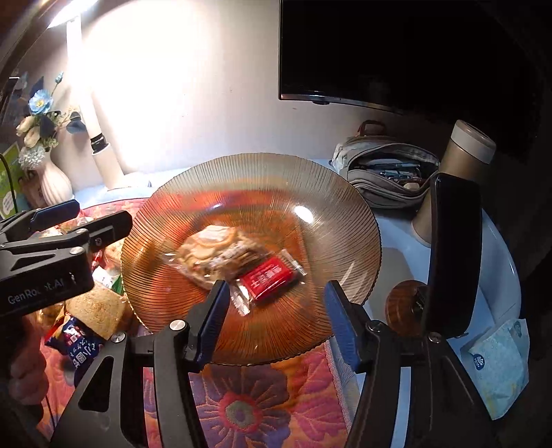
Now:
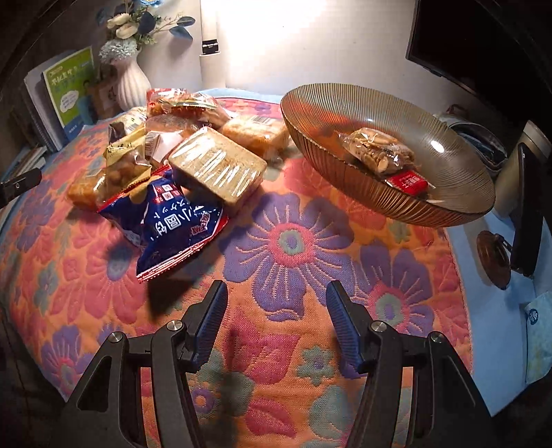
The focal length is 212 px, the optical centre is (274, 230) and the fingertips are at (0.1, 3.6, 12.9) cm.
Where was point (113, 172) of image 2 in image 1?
[45, 308]
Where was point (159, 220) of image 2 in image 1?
[73, 357]
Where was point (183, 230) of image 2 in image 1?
[89, 360]
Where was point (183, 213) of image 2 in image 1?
[85, 350]
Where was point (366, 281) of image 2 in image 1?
[216, 391]
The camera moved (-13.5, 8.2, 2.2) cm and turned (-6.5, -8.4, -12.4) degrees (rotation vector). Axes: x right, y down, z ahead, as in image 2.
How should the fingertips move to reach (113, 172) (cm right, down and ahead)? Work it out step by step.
Match in image 1: (45, 308)
Lens distortion: too large to triangulate
Estimated depth ≈ 17.0 cm
Right of the camera ≈ -16.9 cm
Down from the camera ≈ -6.1 cm
Offset = (right, down, depth) - fingertips = (-16.9, -6.1, 17.0) - (0.1, 3.6, 12.9) = (-17.0, -9.7, 4.1) cm
If I closed now, would that point be between the fingertips? no
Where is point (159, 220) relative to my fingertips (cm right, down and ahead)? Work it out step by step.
Match in image 1: (73, 357)
Lens distortion: too large to triangulate
Estimated depth ≈ 13.7 cm
Right of the camera ≈ -8.3 cm
Down from the camera ≈ -0.7 cm
Offset = (right, down, depth) - fingertips = (-8.3, -0.7, 13.7) - (0.1, 3.6, 12.9) = (-8.4, -4.3, 0.8) cm
If I closed now, would that point be between the fingertips? no
